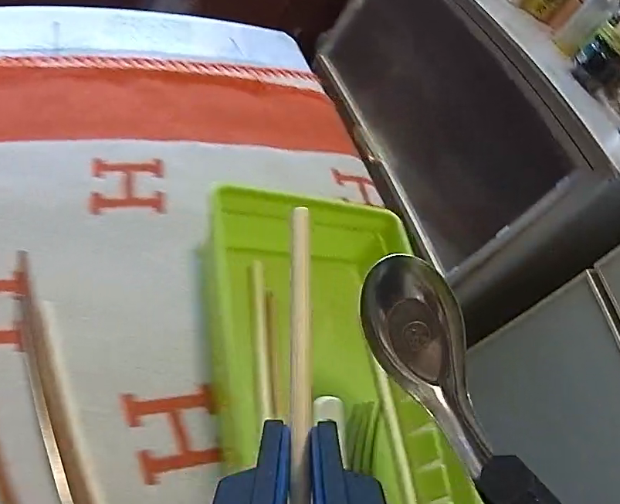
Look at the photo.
Tell me how far into the scene the point at [0, 414] sits, measured from the camera. Answer in inches. Number only.
6.8

At what distance from the camera does the point at [120, 80] appear? Answer in inches. Number only.
12.8

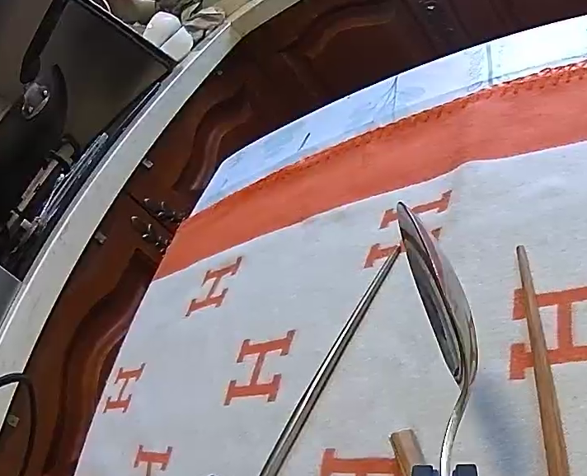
Tell me how far into the scene the point at [66, 43] sits, measured from the camera. Answer in inches. Number only.
31.5

At what distance from the camera does the point at [439, 392] appear? Answer in inches. Number only.
7.5

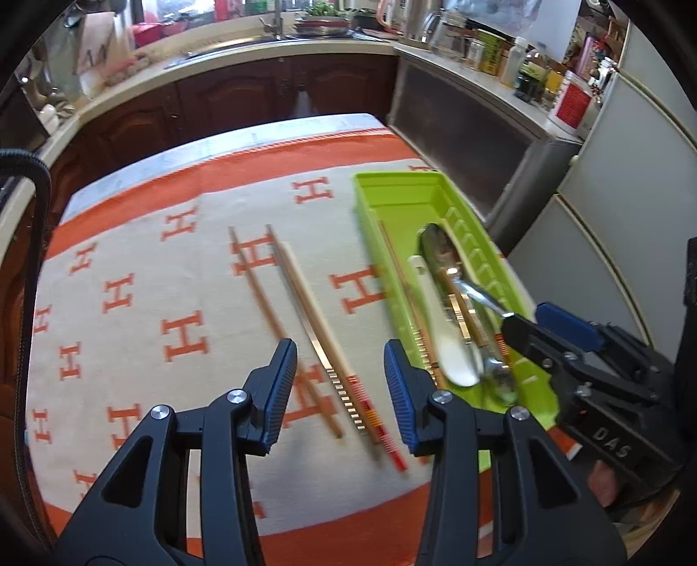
Tell me how far into the scene the point at [253, 299] sits, measured from the camera. Answer in inches. Number only.
9.3

At what distance from the camera does the point at [503, 420] appear? Answer in inches. Number only.
2.5

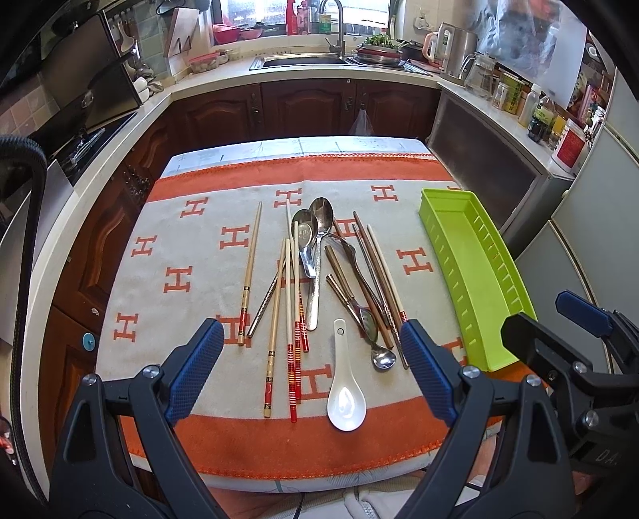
Tell me how far into the scene the point at [397, 413] sits, measured from the camera. Answer in inches. Number only.
8.5

At what distance from the camera does the point at [322, 151] appear? Answer in inches. Number only.
20.4

